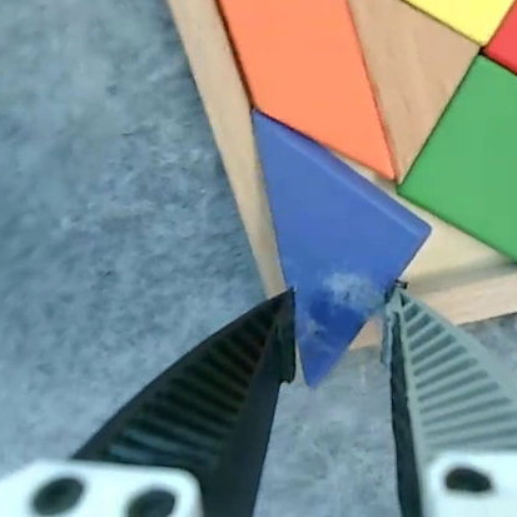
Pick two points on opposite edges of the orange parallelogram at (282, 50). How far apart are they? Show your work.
Real span: about 2.6 cm
Edge pixels: (241, 64), (355, 26)
Span in pixels = sqrt((355 - 241)^2 + (64 - 26)^2) = 120 px
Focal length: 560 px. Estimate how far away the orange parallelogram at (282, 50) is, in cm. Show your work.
Depth = focal length * real span / span in pixels = 560 * 2.6 / 120 = 12.1 cm
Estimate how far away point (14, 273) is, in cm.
14.9
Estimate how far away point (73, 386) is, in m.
0.158
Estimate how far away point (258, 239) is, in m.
0.138
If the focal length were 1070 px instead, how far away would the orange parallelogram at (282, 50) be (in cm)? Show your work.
Depth = focal length * real span / span in pixels = 1070 * 2.6 / 120 = 23.2 cm
